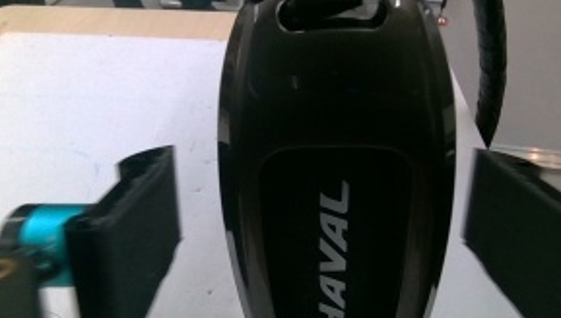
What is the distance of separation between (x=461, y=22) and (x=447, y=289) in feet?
7.551

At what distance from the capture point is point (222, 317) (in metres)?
0.237

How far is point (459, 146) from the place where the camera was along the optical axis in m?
0.354

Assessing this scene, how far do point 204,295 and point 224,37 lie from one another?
1.185ft

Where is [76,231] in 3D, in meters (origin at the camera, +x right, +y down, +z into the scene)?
(-0.033, 0.012, 0.069)

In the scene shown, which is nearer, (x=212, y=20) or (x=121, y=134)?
(x=121, y=134)

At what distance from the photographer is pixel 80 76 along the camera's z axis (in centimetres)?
42.2

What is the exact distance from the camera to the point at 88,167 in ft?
1.066

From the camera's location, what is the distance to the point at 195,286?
25.1 centimetres

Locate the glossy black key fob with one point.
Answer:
(334, 190)

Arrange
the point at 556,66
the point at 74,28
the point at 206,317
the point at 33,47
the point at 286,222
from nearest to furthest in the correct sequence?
1. the point at 286,222
2. the point at 206,317
3. the point at 33,47
4. the point at 74,28
5. the point at 556,66

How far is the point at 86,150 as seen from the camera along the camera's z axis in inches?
13.38

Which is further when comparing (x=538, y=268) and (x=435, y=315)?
(x=435, y=315)

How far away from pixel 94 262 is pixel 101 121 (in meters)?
0.326

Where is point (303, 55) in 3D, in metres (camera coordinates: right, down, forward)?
(0.004, -0.019, 0.075)

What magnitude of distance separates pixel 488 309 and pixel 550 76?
6.054 ft

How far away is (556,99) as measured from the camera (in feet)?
5.269

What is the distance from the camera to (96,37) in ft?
1.585
